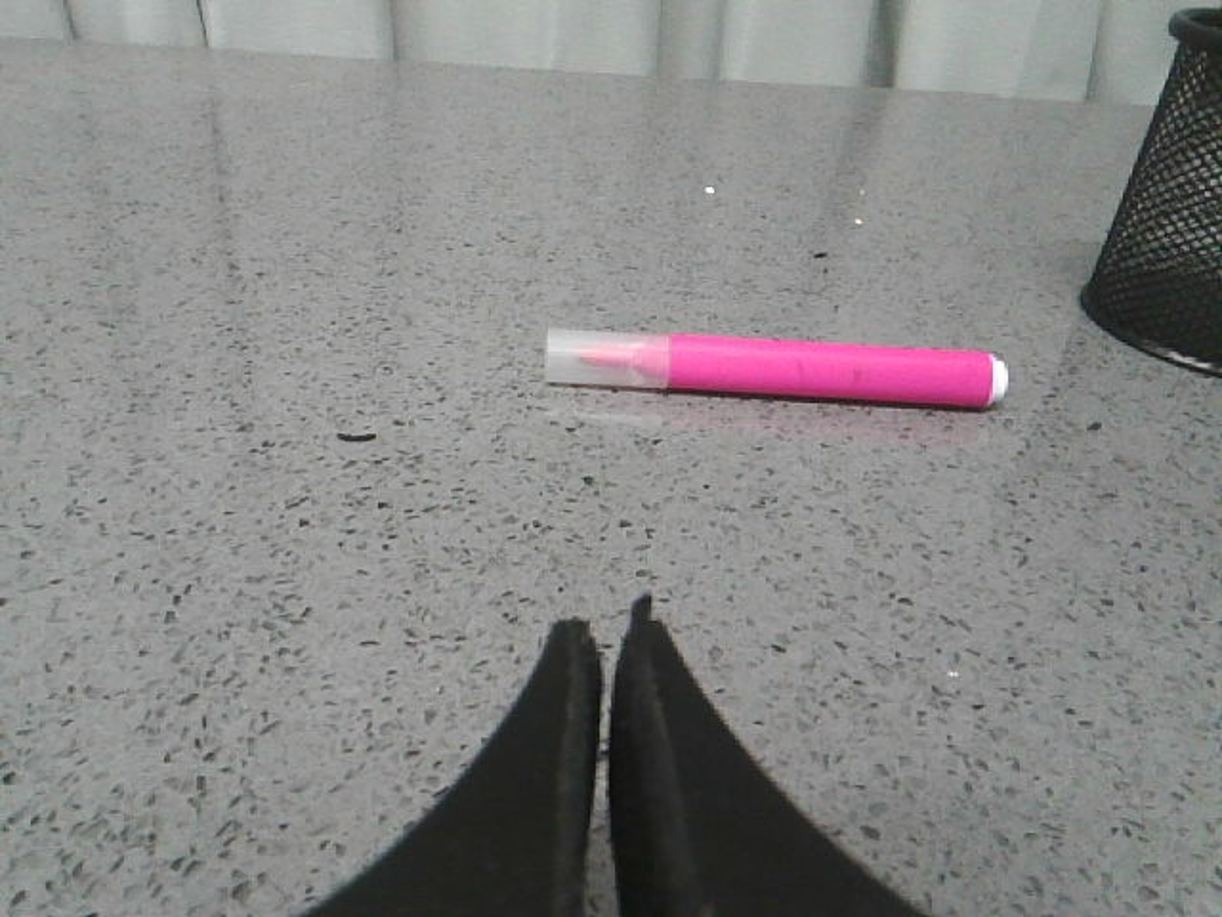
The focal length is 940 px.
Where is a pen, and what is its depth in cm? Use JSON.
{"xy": [774, 363], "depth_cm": 26.3}
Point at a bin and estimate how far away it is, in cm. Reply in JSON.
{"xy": [1163, 211], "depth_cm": 29.3}
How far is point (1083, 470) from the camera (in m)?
0.251
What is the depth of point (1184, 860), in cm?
15.6
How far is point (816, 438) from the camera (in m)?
0.256
